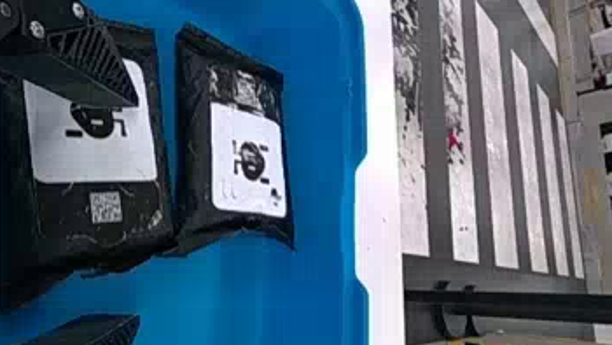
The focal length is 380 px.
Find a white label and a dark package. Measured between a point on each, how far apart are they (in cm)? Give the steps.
White label: at (90, 144), depth ~ 17.9 cm
Dark package: at (235, 177), depth ~ 22.7 cm
Offset in the image plane ~ 6.5 cm
Depth offset = 22.7 - 17.9 = 4.8 cm
Straight-line distance = sqrt(offset in the image plane**2 + depth offset**2) = sqrt(6.5**2 + 4.8**2) = 8.1 cm
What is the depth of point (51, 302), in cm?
18.4
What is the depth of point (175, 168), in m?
0.232
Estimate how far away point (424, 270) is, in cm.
199.5
